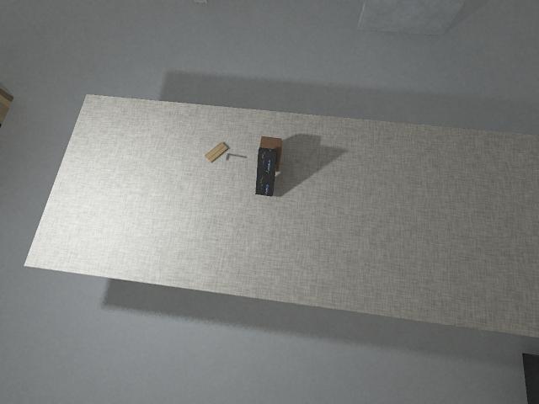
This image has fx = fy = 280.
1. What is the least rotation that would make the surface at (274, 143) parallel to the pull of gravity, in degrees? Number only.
90
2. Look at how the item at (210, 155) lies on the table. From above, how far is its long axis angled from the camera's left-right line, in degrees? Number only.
43
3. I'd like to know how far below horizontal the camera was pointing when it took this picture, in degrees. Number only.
73
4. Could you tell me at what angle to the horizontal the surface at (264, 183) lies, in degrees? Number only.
46
